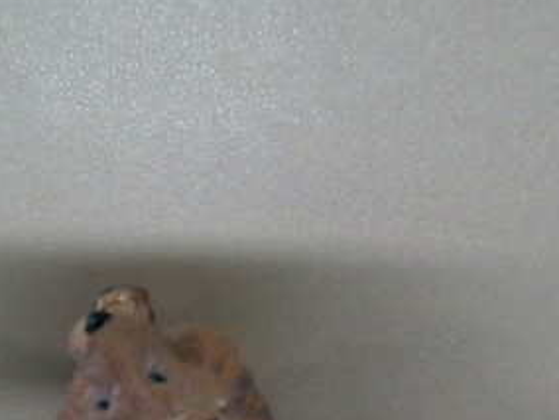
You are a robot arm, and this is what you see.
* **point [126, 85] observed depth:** 15.8 cm
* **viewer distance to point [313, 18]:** 16.2 cm
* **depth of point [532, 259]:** 17.1 cm
